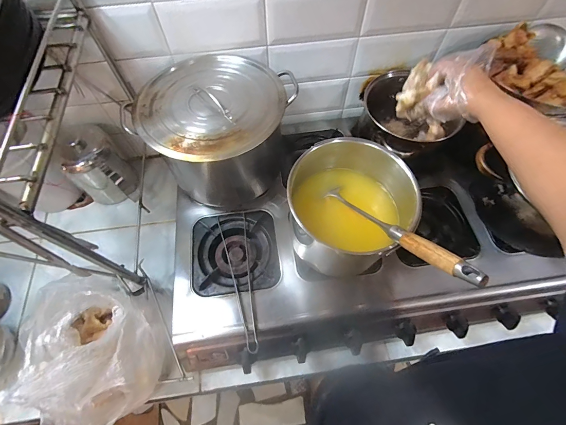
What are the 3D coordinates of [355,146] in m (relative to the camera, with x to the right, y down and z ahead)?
(0.123, -0.111, 0.493)

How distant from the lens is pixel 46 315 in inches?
19.11

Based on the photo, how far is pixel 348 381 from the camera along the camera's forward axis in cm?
57.1

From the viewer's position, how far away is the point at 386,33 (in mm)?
623

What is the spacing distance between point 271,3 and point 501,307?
0.76m

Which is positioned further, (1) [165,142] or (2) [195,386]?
(2) [195,386]

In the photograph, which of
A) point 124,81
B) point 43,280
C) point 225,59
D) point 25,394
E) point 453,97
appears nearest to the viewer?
point 25,394

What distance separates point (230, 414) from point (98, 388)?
970mm

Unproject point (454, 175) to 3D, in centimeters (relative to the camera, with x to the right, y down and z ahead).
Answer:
(41.2, -8.8, 69.7)

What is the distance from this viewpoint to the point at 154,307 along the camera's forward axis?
587 millimetres

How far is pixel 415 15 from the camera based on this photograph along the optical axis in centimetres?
59.5

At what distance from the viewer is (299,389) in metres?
1.21

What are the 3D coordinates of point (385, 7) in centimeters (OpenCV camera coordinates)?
(20.3, -40.6, 57.8)

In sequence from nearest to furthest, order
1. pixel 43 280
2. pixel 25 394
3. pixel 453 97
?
pixel 25 394, pixel 453 97, pixel 43 280

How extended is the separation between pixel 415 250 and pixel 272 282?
0.30 m

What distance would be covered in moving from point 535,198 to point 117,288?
0.66 metres

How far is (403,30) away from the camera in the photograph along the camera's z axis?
2.027ft

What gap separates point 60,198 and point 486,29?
1.15m

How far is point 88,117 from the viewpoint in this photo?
73.2 centimetres

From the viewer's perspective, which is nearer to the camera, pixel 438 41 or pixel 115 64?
pixel 115 64

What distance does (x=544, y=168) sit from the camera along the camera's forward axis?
0.35m

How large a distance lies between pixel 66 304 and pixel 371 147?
23.12 inches
